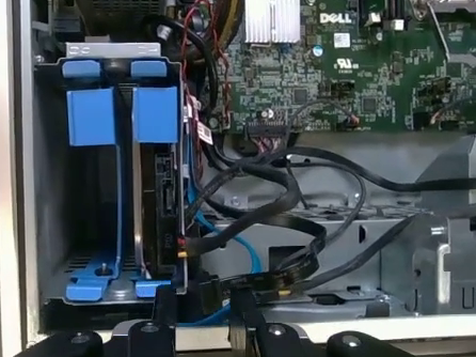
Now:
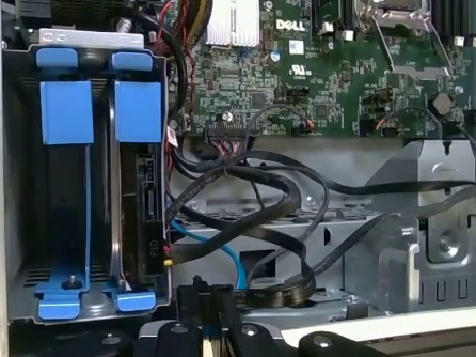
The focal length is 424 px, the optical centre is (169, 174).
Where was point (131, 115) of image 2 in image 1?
[149, 118]
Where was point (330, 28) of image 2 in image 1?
[377, 18]
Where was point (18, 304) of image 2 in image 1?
[55, 286]
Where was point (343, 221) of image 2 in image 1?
[380, 219]
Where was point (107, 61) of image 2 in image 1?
[129, 69]
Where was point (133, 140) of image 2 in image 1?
[151, 141]
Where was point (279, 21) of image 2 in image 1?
[322, 15]
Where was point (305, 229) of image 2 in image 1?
[338, 226]
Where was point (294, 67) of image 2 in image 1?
[339, 61]
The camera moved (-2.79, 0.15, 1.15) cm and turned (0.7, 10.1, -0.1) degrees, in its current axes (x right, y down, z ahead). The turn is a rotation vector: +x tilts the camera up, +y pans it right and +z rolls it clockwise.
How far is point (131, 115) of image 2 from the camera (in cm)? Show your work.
In image 1: (149, 118)
Lens distortion: small
Corrected for the turn = (149, 118) rotated by (-0.7, -10.1, 0.1) degrees = (73, 122)
Shift in x = 73 − 131 = -58 px
Pixels from centre = 73 − 169 = -96 px
Depth = (focal length × move right − pixels from centre × move ahead) ÷ shift = (424 × (-2.79) − (-96) × 1.15) ÷ (-58) = (-1182.96 − (-110.4)) ÷ (-58) = -1072.56 ÷ (-58) = 18.5 cm
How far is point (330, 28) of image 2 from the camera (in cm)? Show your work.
In image 1: (377, 18)
Lens distortion: small
Corrected for the turn = (377, 18) rotated by (-0.7, -10.1, 0.1) degrees = (290, 34)
Shift in x = 290 − 330 = -40 px
Pixels from centre = 290 − 169 = 121 px
Depth = (focal length × move right − pixels from centre × move ahead) ÷ shift = (424 × (-2.79) − 121 × 1.15) ÷ (-40) = (-1182.96 − 139.15) ÷ (-40) = -1322.11 ÷ (-40) = 33.1 cm
